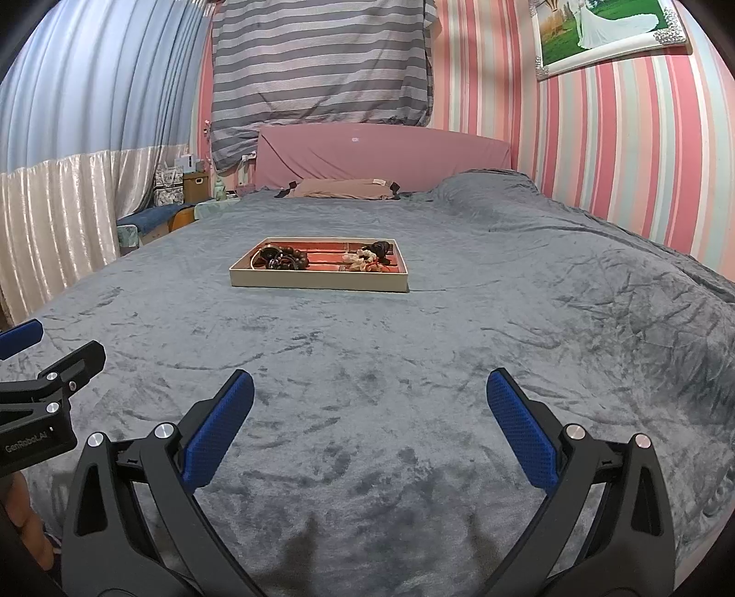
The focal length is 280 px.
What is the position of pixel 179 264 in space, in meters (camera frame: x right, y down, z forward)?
(-0.460, -0.069, 0.585)

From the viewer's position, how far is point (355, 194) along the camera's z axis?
1756 mm

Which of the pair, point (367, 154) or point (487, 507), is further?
point (367, 154)

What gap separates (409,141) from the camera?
1.877m

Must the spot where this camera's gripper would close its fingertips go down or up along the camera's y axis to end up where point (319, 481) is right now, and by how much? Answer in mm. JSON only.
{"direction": "down", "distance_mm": 109}

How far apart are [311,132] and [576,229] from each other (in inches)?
75.12

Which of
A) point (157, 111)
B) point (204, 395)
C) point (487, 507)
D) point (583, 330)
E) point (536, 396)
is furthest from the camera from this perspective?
point (157, 111)

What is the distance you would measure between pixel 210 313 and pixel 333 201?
1245 millimetres

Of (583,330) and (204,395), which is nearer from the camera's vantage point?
(204,395)

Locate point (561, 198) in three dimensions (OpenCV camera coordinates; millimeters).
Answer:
(1150, -561, 1339)

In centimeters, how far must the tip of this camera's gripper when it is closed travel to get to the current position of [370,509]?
12.6

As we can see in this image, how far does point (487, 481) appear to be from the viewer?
0.595 ft

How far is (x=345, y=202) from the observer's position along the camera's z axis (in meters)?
1.486

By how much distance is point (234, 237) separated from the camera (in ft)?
2.682

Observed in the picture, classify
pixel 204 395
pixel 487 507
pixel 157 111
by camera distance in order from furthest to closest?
pixel 157 111 > pixel 204 395 > pixel 487 507

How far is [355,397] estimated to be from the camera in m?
0.274

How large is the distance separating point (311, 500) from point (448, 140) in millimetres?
2237

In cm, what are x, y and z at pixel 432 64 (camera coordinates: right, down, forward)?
(51.5, -181.1, 166.6)

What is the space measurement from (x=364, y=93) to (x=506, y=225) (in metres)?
1.601

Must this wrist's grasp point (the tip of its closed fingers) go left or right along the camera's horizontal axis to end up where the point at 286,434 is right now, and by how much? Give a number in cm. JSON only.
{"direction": "left", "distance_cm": 7.3}

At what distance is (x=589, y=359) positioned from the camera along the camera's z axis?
316 millimetres

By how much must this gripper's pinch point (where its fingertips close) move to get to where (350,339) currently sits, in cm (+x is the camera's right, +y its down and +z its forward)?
(-2.4, 2.3, 23.2)

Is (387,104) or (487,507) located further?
(387,104)

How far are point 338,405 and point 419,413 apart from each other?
0.261ft

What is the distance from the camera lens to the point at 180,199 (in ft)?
6.006

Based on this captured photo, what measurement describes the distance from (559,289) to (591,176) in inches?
44.37

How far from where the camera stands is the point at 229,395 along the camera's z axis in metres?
0.082
